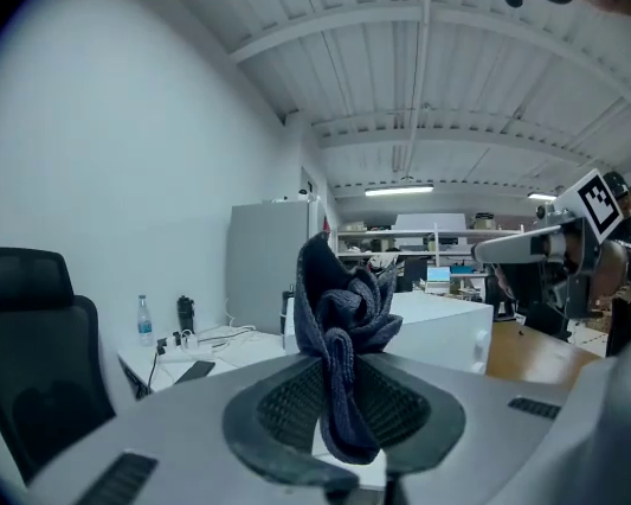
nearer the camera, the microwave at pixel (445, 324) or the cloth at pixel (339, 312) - The cloth
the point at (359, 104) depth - 1.67 meters
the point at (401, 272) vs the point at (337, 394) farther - The point at (401, 272)
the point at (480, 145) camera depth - 1.59 meters
